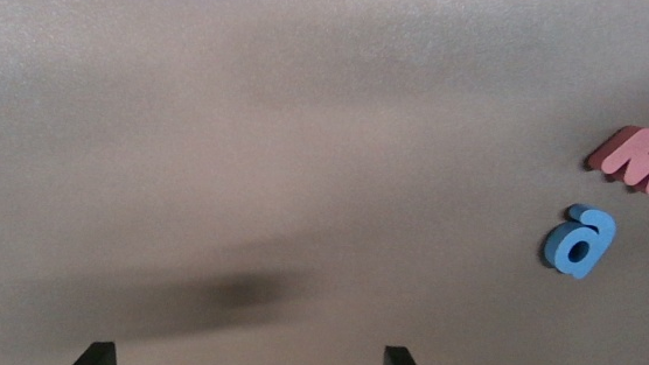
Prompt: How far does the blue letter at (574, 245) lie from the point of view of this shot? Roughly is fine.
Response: 22 centimetres

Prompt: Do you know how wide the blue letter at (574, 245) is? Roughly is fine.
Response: 3 centimetres

